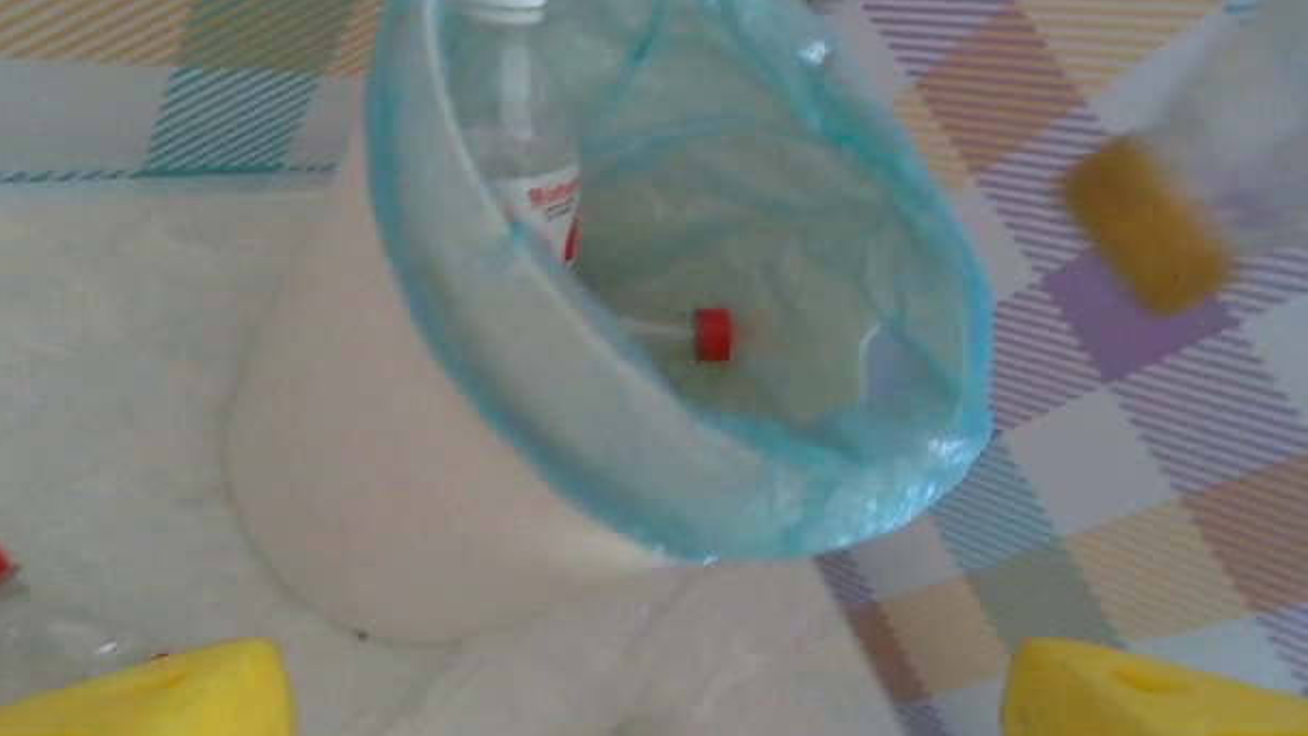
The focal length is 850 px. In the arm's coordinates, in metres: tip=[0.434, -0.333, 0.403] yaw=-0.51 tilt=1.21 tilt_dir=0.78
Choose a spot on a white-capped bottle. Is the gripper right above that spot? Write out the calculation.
White-capped bottle: pixel (527, 126)
Going straight down, the gripper lands: below the image
Offset right in the image ≈ 0.034 m
Offset up in the image ≈ 0.259 m
Image right, in the arm's axes = (cos(yaw), sin(yaw)) = (cos(-0.51), sin(-0.51)) = (0.873, -0.488)
Image up, in the arm's axes = (-sin(yaw), cos(yaw)) = (0.488, 0.873)
Move = offset right · image right + offset up · image up = 0.034 · (0.873, -0.488) + 0.259 · (0.488, 0.873) = (0.156, 0.210) m
Target = tip + move = (0.434, -0.333) + (0.156, 0.210) = (0.590, -0.123) m
Distance to move = √(0.156² + 0.210²) = 0.262 m
Lined up (within 0.02 m)? 0.262 ≥ 0.02, so no
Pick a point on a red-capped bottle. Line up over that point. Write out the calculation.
Red-capped bottle: pixel (685, 335)
Going straight down, the gripper lands: below the image
Offset right in the image ≈ 0.176 m
Offset up in the image ≈ 0.268 m
Image right, in the arm's axes = (cos(yaw), sin(yaw)) = (cos(-0.51), sin(-0.51)) = (0.873, -0.488)
Image up, in the arm's axes = (-sin(yaw), cos(yaw)) = (0.488, 0.873)
Move = offset right · image right + offset up · image up = 0.176 · (0.873, -0.488) + 0.268 · (0.488, 0.873) = (0.284, 0.148) m
Target = tip + move = (0.434, -0.333) + (0.284, 0.148) = (0.718, -0.185) m
Distance to move = √(0.284² + 0.148²) = 0.320 m
Lined up before moving (within 0.02 m)? 0.320 ≥ 0.02, so no
